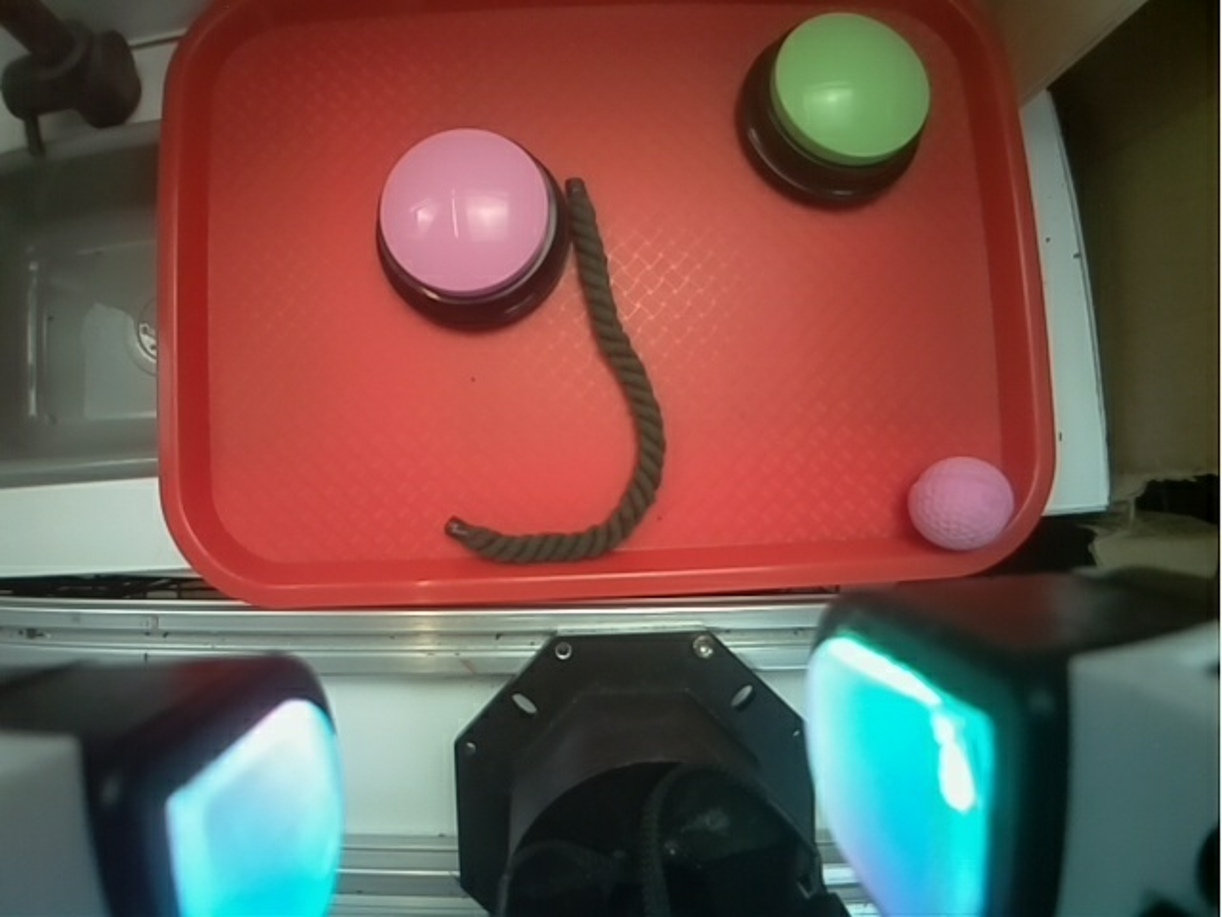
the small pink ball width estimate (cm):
4
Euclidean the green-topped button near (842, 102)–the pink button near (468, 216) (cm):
17
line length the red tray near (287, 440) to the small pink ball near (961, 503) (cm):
30
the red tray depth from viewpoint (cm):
29
